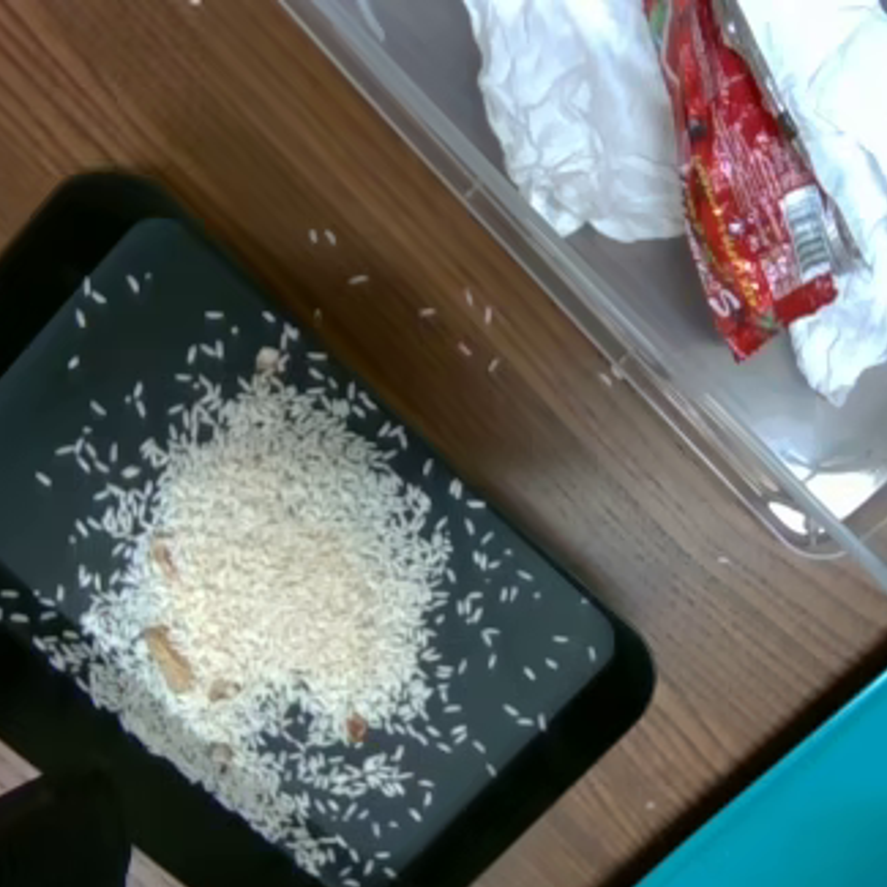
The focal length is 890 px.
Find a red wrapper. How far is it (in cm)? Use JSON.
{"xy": [762, 233], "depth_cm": 31.7}
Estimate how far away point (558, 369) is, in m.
0.349
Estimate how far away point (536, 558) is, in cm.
35.7
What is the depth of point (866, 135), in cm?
31.2
